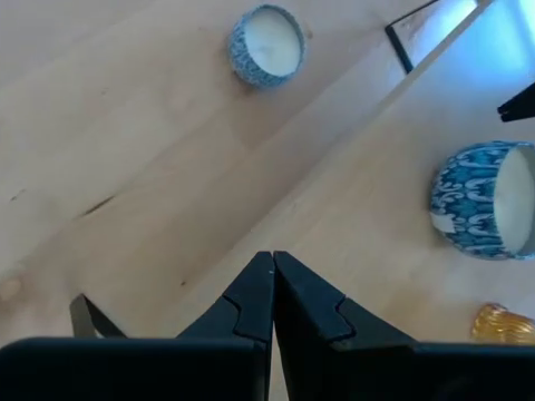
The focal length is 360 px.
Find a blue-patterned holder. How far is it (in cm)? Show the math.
Location: (464, 184)
Endpoints: (493, 142), (493, 258)
Size in the image = 258 - 142 = 116 px
Real size: about 5.8 cm
Depth = focal length * real size / size in the image = 360 * 5.8 / 116 = 18.0 cm
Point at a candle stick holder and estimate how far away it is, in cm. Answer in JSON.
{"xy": [502, 326], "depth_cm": 20.7}
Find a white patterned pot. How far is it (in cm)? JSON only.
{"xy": [266, 40], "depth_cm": 29.0}
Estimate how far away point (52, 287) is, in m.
0.25
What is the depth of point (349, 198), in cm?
17.4
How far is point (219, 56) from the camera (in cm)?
30.3
